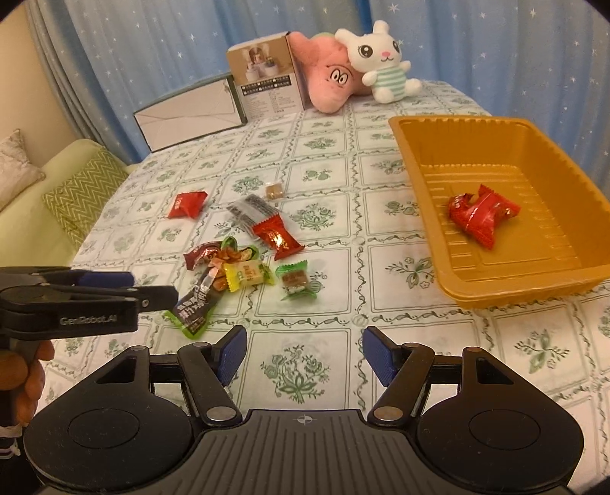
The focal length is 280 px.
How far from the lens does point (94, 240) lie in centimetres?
41.5

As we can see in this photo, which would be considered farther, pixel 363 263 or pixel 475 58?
pixel 475 58

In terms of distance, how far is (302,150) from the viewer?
1.376ft

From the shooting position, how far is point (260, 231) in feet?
0.940

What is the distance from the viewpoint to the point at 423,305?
214mm

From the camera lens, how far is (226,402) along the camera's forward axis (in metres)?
0.061

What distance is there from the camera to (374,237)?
0.275 meters

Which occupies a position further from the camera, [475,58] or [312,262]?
[475,58]

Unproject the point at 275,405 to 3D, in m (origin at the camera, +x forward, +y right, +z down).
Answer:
(0.190, -0.020, 0.103)

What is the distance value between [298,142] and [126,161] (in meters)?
1.296

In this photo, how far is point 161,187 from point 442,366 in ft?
1.711

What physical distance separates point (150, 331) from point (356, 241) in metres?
0.230

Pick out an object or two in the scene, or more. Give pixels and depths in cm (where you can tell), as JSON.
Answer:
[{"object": "orange tray", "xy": [496, 297]}, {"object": "pouch", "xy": [195, 301], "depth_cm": 25.2}, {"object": "green cushion", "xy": [80, 187], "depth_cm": 93.4}]

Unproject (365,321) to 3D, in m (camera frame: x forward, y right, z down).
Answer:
(0.219, 0.048, 0.045)

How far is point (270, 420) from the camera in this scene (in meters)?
0.055

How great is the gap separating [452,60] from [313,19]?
40.3cm

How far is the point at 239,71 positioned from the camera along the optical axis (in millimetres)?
495

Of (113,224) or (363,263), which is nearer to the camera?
(363,263)
